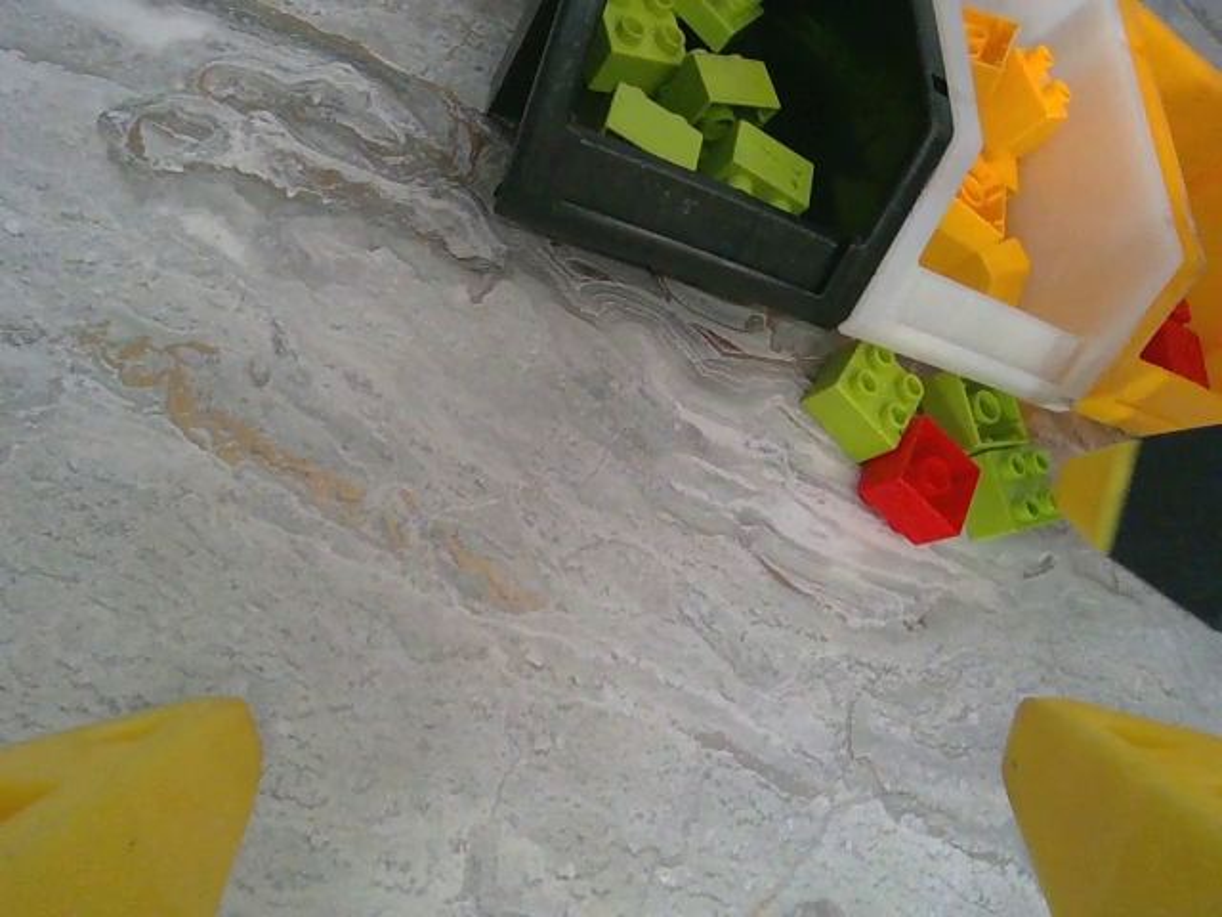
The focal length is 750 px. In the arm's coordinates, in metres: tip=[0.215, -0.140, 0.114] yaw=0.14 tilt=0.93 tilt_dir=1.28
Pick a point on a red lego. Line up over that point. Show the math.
Red lego: at (919, 486)
Spot straight below the gripper: (421, 745)
Error right in the picture ≈ 0.152 m
Error up in the picture ≈ 0.082 m
Picture right, in the arm's axes = (cos(yaw), sin(yaw)) = (cos(0.14), sin(0.14)) = (0.990, 0.140)
Picture up, in the arm's axes = (-sin(yaw), cos(yaw)) = (-0.140, 0.990)
Move = error right × picture right + error up × picture up = 0.152 × (0.990, 0.140) + 0.082 × (-0.140, 0.990) = (0.139, 0.102) m
Target = tip + move = (0.215, -0.140) + (0.139, 0.102) = (0.354, -0.038) m
Length of the move = √(0.139² + 0.102²) = 0.172 m
Lined up before the move (within 0.02 m)? 0.172 ≥ 0.02, so no
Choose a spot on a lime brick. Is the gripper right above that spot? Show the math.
Lime brick: at (863, 400)
Spot straight below the gripper: (421, 745)
Error right in the picture ≈ 0.134 m
Error up in the picture ≈ 0.110 m
Picture right, in the arm's axes = (cos(yaw), sin(yaw)) = (cos(0.14), sin(0.14)) = (0.990, 0.140)
Picture up, in the arm's axes = (-sin(yaw), cos(yaw)) = (-0.140, 0.990)
Move = error right × picture right + error up × picture up = 0.134 × (0.990, 0.140) + 0.110 × (-0.140, 0.990) = (0.117, 0.128) m
Target = tip + move = (0.215, -0.140) + (0.117, 0.128) = (0.332, -0.012) m
Length of the move = √(0.117² + 0.128²) = 0.173 m
Lined up (within 0.02 m)? 0.173 ≥ 0.02, so no
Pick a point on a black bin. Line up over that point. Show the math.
Black bin: at (854, 65)
Spot straight below the gripper: (421, 745)
Error right in the picture ≈ 0.110 m
Error up in the picture ≈ 0.216 m
Picture right, in the arm's axes = (cos(yaw), sin(yaw)) = (cos(0.14), sin(0.14)) = (0.990, 0.140)
Picture up, in the arm's axes = (-sin(yaw), cos(yaw)) = (-0.140, 0.990)
Move = error right × picture right + error up × picture up = 0.110 × (0.990, 0.140) + 0.216 × (-0.140, 0.990) = (0.079, 0.229) m
Target = tip + move = (0.215, -0.140) + (0.079, 0.229) = (0.294, 0.089) m
Length of the move = √(0.079² + 0.229²) = 0.242 m
Lined up before the move (within 0.02 m)? 0.242 ≥ 0.02, so no
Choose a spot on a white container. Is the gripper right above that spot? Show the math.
White container: at (1093, 218)
Spot straight below the gripper: (421, 745)
Error right in the picture ≈ 0.232 m
Error up in the picture ≈ 0.196 m
Picture right, in the arm's axes = (cos(yaw), sin(yaw)) = (cos(0.14), sin(0.14)) = (0.990, 0.140)
Picture up, in the arm's axes = (-sin(yaw), cos(yaw)) = (-0.140, 0.990)
Move = error right × picture right + error up × picture up = 0.232 × (0.990, 0.140) + 0.196 × (-0.140, 0.990) = (0.202, 0.227) m
Target = tip + move = (0.215, -0.140) + (0.202, 0.227) = (0.417, 0.087) m
Length of the move = √(0.202² + 0.227²) = 0.304 m
Lined up (within 0.02 m)? 0.304 ≥ 0.02, so no
